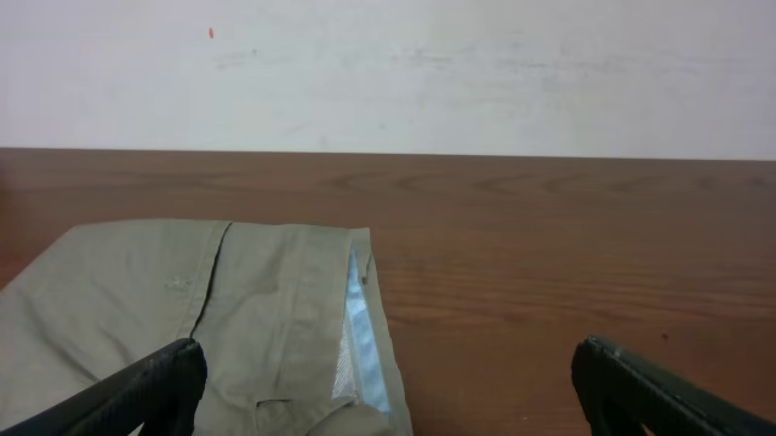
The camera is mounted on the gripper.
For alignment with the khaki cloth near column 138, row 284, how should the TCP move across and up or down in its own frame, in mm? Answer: 191 to the left, then 103 down
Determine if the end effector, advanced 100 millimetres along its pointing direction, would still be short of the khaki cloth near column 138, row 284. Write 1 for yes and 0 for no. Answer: 1
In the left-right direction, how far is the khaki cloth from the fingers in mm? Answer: 191 to the left
